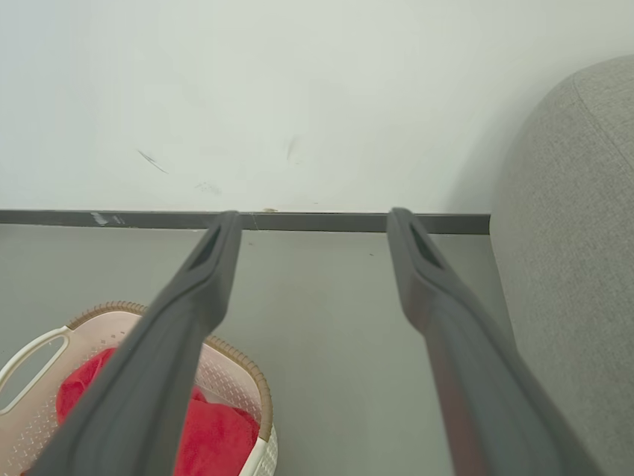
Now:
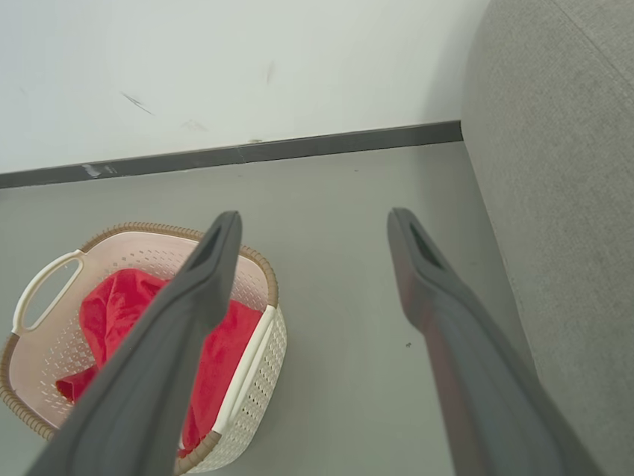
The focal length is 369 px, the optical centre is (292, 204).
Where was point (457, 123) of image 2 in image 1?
[486, 217]
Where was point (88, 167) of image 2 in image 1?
[96, 214]
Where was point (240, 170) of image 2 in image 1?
[251, 237]
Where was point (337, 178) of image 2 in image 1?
[352, 259]
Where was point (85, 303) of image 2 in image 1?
[65, 385]
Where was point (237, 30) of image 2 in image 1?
[262, 106]
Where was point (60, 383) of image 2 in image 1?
out of view
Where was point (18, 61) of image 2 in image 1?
[39, 110]
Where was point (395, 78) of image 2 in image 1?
[422, 167]
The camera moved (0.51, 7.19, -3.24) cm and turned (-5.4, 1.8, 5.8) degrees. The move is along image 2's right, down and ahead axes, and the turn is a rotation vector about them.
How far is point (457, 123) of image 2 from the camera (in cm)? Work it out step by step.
Same point in image 1: (486, 217)
Lens distortion: small
Corrected for the turn = (486, 217) rotated by (5.4, -1.8, -5.8) degrees = (471, 163)
Disparity in y = 163 - 123 = 40 px
Pixels from centre = 163 - 204 = -41 px
Depth = (focal length * move down - pixels from centre * move ahead) / disparity = (369 * 7.19 - (-41) * (-3.24)) / 40 = (2653.11 - 132.84) / 40 = 2520.27 / 40 = 63.0 cm
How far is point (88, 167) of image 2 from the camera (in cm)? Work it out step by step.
Same point in image 1: (96, 214)
Lens distortion: small
Corrected for the turn = (96, 214) rotated by (5.4, -1.8, -5.8) degrees = (81, 200)
Disparity in y = 200 - 167 = 33 px
Pixels from centre = 200 - 204 = -4 px
Depth = (focal length * move down - pixels from centre * move ahead) / disparity = (369 * 7.19 - (-4) * (-3.24)) / 33 = (2653.11 - 12.96) / 33 = 2640.15 / 33 = 80.0 cm
